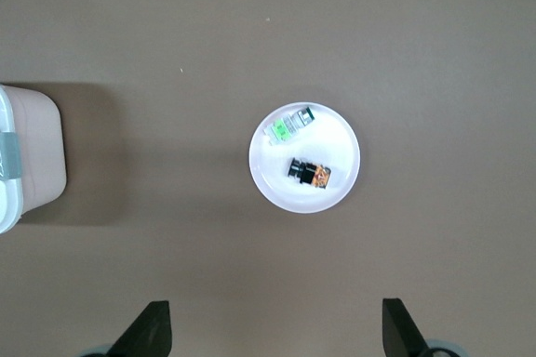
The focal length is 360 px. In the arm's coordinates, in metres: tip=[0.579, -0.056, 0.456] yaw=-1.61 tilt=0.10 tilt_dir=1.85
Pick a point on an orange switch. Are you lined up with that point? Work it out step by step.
Orange switch: at (309, 174)
Spot straight below the gripper: (315, 173)
Offset right in the image: about -0.010 m
Offset up in the image: about -0.002 m
Image right, in the arm's axes = (cos(yaw), sin(yaw)) = (cos(-1.61), sin(-1.61)) = (-0.039, -0.999)
Image up, in the arm's axes = (-sin(yaw), cos(yaw)) = (0.999, -0.039)
Move = offset right * image right + offset up * image up = -0.010 * (-0.039, -0.999) + (-0.002) * (0.999, -0.039) = (-0.002, 0.010) m
Target = tip + move = (0.579, -0.056) + (-0.002, 0.010) = (0.577, -0.046) m
Length of the move = sqrt((-0.002)^2 + 0.010^2) = 0.010 m
Lined up (within 0.02 m)? 0.010 < 0.02, so yes
